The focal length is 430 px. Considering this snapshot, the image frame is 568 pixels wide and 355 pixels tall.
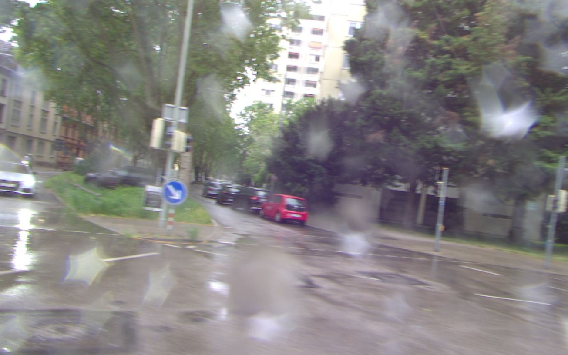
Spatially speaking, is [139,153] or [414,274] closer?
[414,274]

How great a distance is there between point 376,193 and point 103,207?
1010 inches

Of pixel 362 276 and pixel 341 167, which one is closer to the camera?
pixel 362 276

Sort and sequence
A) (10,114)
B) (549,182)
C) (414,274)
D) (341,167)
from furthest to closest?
(10,114), (341,167), (549,182), (414,274)

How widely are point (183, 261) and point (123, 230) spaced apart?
1.67 meters

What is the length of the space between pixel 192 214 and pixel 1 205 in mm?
6068

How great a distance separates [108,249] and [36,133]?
2606 inches

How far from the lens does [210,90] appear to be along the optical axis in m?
34.3

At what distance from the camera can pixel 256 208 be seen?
87.7ft

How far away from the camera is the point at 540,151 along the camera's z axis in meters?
21.5

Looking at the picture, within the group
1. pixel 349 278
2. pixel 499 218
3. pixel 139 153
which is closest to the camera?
pixel 349 278

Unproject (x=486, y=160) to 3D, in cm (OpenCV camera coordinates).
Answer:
(1059, -88, 2166)

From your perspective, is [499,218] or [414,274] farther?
[499,218]

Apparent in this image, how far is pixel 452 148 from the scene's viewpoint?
20.9 metres

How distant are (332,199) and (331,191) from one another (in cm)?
66

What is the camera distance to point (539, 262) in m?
17.5

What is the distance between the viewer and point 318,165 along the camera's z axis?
30.5 meters

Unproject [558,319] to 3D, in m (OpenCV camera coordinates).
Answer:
(4.76, 2.36, 6.93)

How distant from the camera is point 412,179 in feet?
90.8

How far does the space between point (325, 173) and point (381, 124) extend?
269 inches

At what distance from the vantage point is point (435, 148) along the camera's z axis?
21665 mm

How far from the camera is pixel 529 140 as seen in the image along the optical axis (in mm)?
21696

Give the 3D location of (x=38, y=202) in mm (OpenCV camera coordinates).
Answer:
(-9242, 966, 17207)
